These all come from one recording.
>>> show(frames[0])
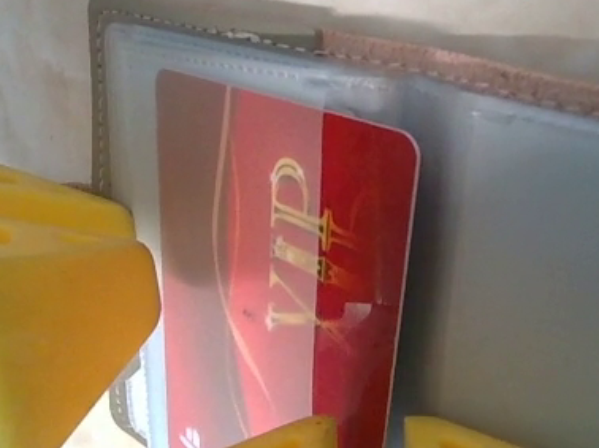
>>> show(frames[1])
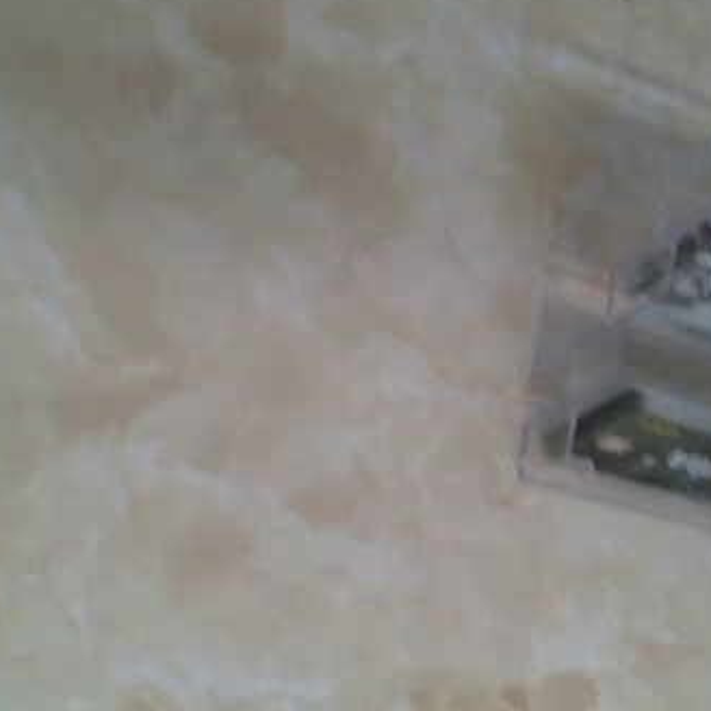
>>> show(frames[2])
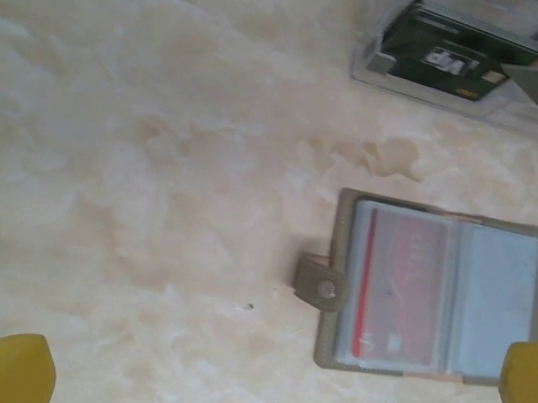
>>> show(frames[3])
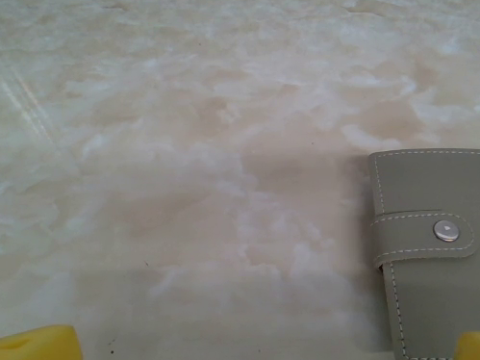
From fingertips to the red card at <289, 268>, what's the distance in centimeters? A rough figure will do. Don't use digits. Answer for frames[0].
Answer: three centimetres
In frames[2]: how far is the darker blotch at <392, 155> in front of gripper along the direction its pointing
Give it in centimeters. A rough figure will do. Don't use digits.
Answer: twenty centimetres
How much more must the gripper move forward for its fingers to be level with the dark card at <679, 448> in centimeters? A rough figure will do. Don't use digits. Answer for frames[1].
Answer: nineteen centimetres
